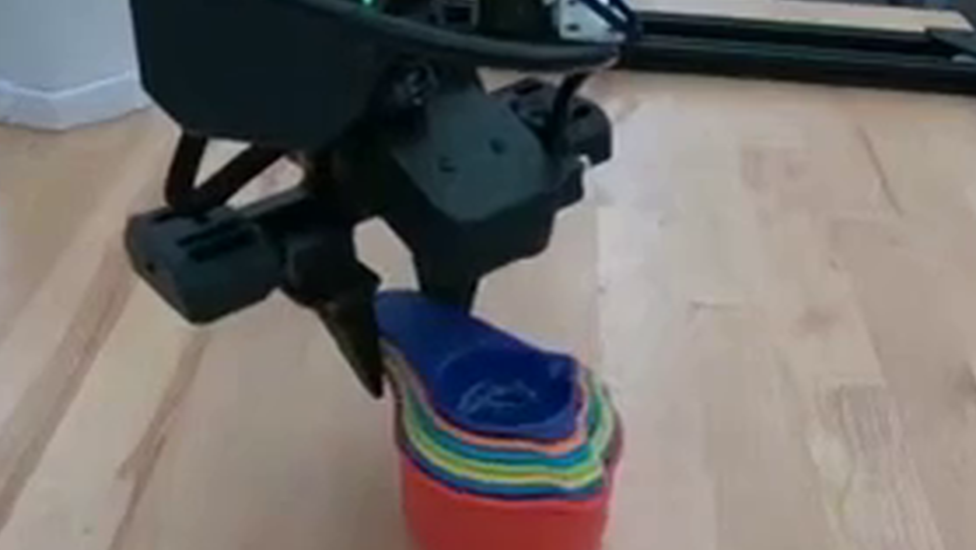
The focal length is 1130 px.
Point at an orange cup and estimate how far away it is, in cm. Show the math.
Location: (508, 544)
Edges: (407, 521), (599, 541)
Span in pixels = √((599 - 407)² + (541 - 521)²) = 193 px
True span ≈ 7.1 cm
Distance = focal length · true span / span in pixels = 1130 · 7.1 / 193 = 41.6 cm
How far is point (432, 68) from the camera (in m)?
0.35
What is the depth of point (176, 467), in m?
0.46
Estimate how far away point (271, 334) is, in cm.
54.1
